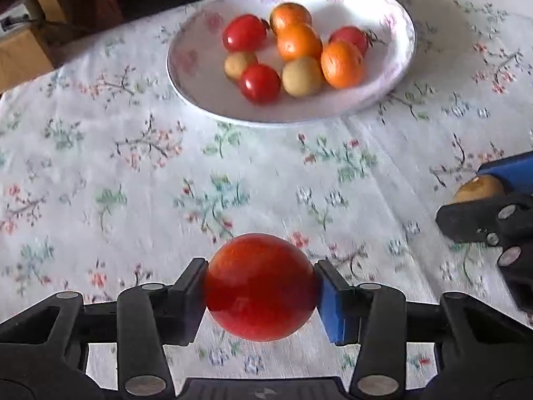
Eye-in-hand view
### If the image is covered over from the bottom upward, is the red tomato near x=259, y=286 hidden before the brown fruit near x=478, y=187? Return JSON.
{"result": "yes"}

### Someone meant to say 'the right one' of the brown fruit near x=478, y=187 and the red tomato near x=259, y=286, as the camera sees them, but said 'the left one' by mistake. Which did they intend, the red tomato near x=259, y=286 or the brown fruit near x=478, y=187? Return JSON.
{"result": "the brown fruit"}

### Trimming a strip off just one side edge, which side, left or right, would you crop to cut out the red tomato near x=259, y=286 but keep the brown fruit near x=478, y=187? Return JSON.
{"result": "left"}

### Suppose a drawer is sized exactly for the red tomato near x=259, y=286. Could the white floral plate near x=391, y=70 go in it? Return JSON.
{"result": "no"}

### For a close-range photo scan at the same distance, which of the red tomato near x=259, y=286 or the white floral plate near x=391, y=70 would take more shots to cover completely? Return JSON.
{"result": "the white floral plate"}

